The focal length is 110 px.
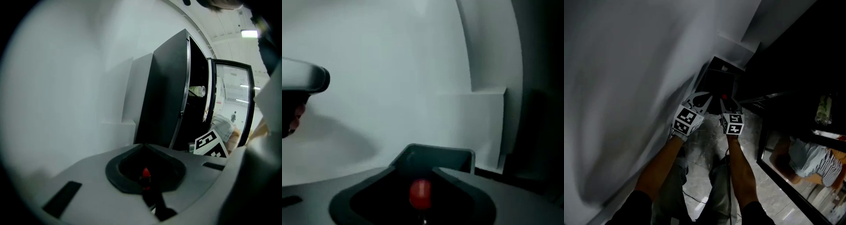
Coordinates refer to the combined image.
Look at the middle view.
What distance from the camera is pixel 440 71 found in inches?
16.10

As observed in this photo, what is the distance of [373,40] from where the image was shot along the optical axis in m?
0.262

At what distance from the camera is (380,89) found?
0.963 ft

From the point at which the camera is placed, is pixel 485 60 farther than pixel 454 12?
Yes

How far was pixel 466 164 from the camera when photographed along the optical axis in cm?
23.3

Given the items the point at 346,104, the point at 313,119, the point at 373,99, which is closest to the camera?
the point at 313,119

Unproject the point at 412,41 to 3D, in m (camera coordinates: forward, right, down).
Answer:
(0.358, -0.033, -0.248)

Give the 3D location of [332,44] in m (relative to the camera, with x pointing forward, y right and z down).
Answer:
(0.190, -0.203, -0.158)

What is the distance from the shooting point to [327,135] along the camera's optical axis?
0.202m

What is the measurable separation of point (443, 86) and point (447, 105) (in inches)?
3.00

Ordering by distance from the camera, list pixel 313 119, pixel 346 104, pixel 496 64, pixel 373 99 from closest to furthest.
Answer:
pixel 313 119 < pixel 346 104 < pixel 373 99 < pixel 496 64

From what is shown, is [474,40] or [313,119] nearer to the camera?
[313,119]

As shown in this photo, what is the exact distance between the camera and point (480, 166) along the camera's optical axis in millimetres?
430

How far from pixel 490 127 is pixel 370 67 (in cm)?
41.1

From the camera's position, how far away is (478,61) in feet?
1.245

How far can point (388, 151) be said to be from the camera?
324 millimetres

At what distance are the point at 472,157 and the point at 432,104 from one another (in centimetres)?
28.1

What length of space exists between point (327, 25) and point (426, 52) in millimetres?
334

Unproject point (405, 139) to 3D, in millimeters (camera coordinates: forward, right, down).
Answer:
(369, -59, 92)

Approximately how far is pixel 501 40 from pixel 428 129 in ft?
1.372

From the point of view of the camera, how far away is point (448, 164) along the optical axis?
267 mm

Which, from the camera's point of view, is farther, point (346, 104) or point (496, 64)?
point (496, 64)

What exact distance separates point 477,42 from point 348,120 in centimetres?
47.9
